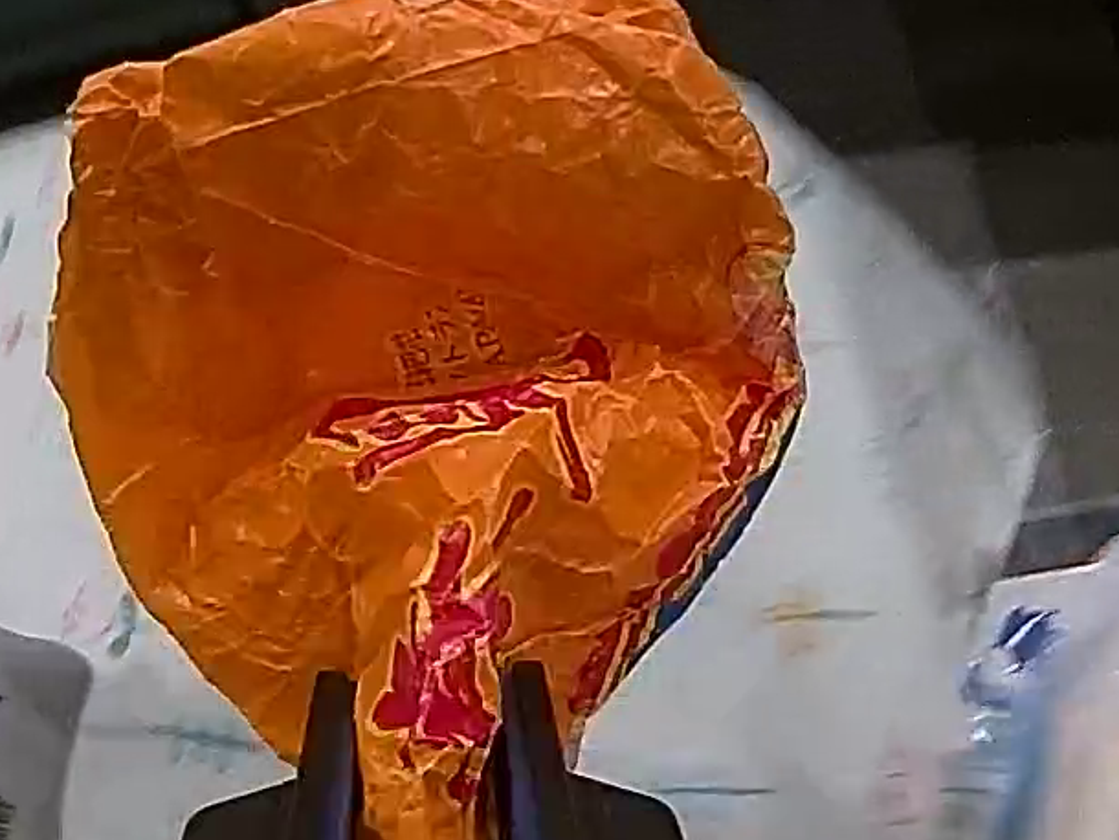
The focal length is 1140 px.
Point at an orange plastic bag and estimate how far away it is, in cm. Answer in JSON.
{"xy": [428, 367], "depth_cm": 12.1}
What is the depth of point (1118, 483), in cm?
65.5
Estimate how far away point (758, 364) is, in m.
0.127
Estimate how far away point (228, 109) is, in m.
0.108
